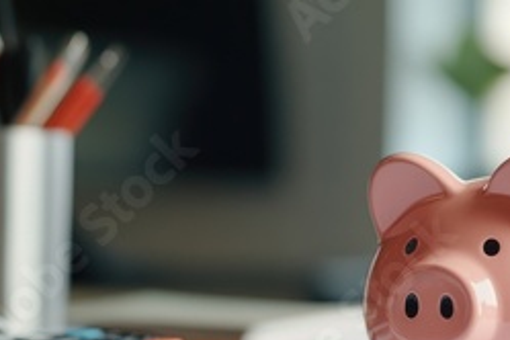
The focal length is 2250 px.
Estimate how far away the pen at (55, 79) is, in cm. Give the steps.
Opposite edges: (87, 35), (25, 125)
Physical span parallel to the image plane ≈ 6.1 cm
Apparent span = √((87 − 25)² + (125 − 35)²) = 109 px
Depth = focal length × physical span / apparent span = 2250 × 6.1 / 109 = 125.9 cm
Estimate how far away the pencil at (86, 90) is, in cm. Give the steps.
Opposite edges: (122, 46), (60, 129)
Physical span parallel to the image plane ≈ 5.9 cm
Apparent span = √((122 − 60)² + (129 − 46)²) = 104 px
Depth = focal length × physical span / apparent span = 2250 × 5.9 / 104 = 127.6 cm
